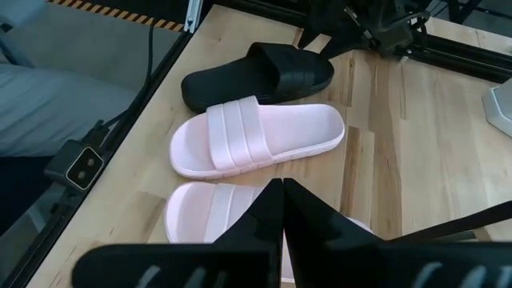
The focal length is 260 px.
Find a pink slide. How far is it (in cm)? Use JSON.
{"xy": [248, 135], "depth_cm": 32.3}
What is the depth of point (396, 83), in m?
0.495
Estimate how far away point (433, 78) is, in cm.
51.8
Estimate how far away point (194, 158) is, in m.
0.345
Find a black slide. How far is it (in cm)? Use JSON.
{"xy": [282, 73], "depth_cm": 38.4}
